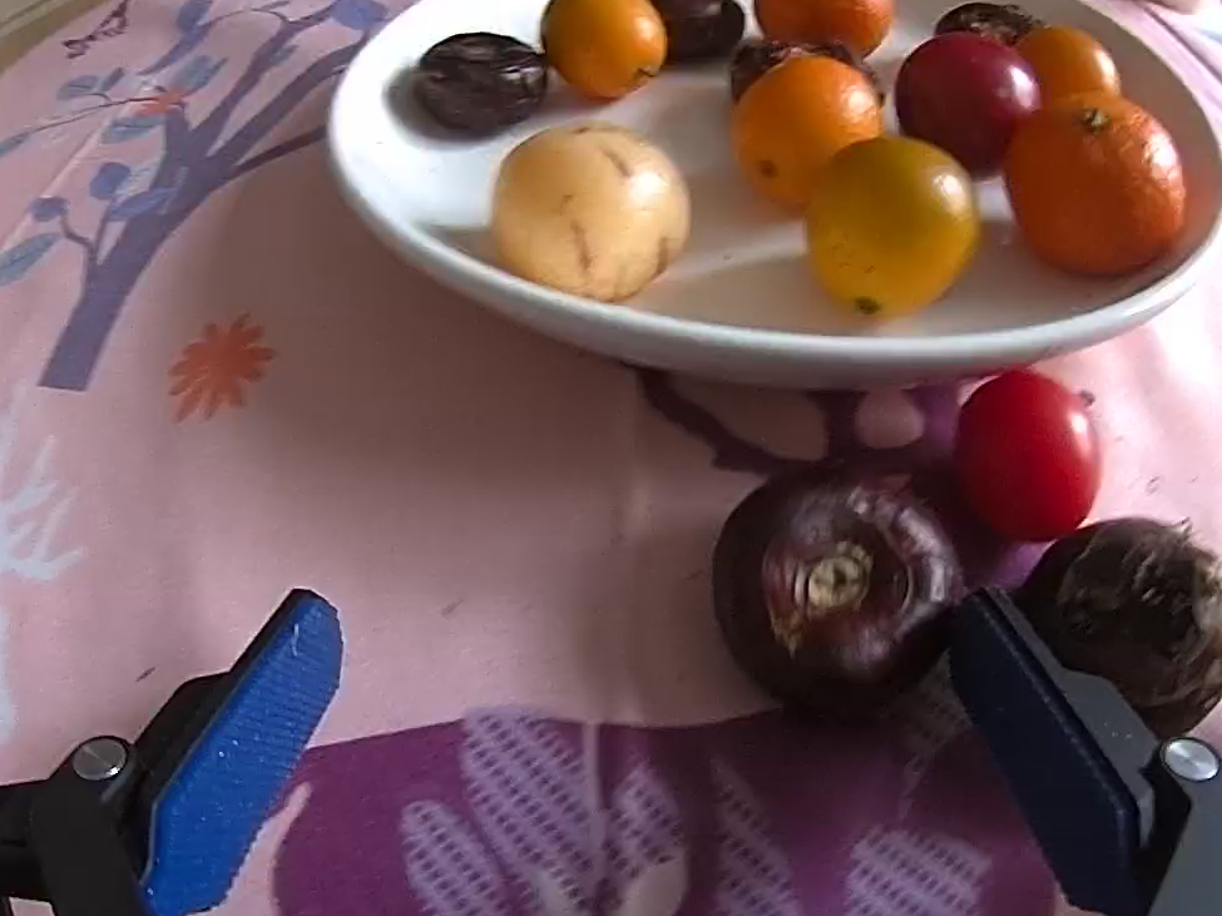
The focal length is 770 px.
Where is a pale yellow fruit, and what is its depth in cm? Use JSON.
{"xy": [590, 211], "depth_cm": 14.6}
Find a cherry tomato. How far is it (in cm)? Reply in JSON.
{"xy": [1029, 465], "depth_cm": 12.2}
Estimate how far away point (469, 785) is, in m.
0.112
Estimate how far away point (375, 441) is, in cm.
15.8
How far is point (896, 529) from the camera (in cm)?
11.7
